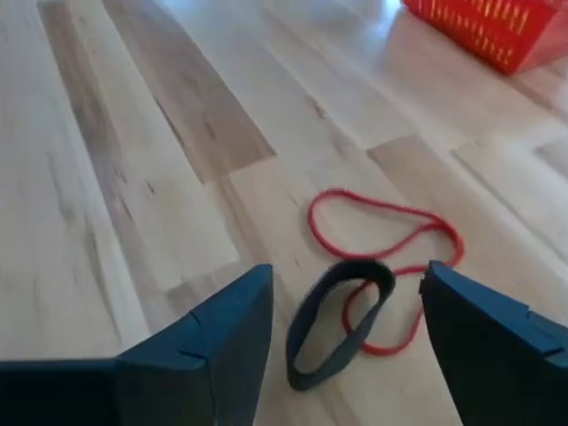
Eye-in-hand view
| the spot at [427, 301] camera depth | 9.6 cm. |
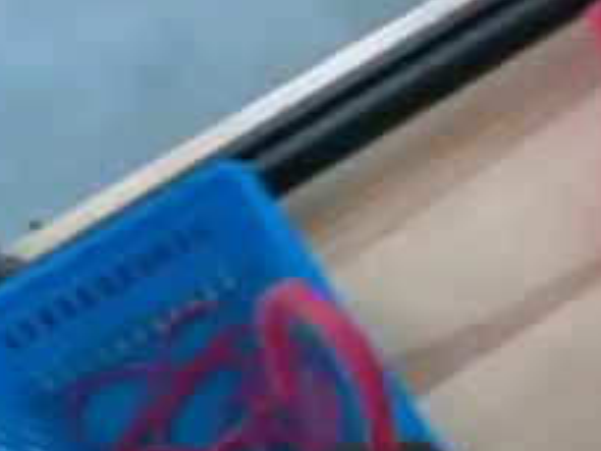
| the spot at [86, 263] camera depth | 29.5 cm. |
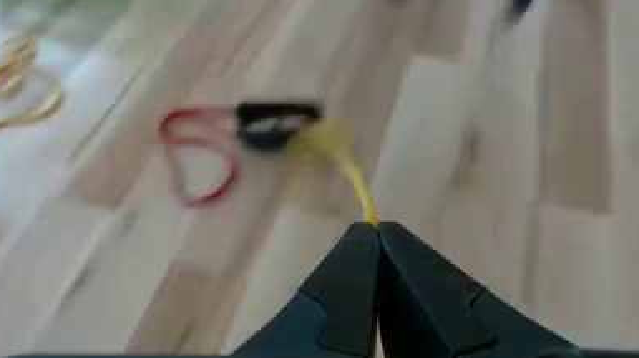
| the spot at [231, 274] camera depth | 28.0 cm. |
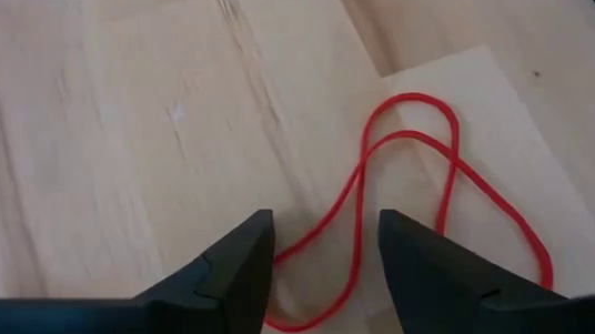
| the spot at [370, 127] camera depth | 12.0 cm. |
